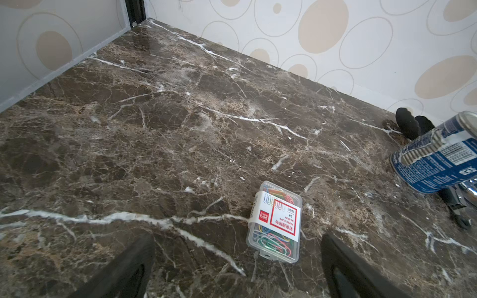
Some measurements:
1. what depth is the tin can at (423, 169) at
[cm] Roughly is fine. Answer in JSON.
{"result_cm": 28}
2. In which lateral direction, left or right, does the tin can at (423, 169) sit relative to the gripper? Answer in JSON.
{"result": "right"}
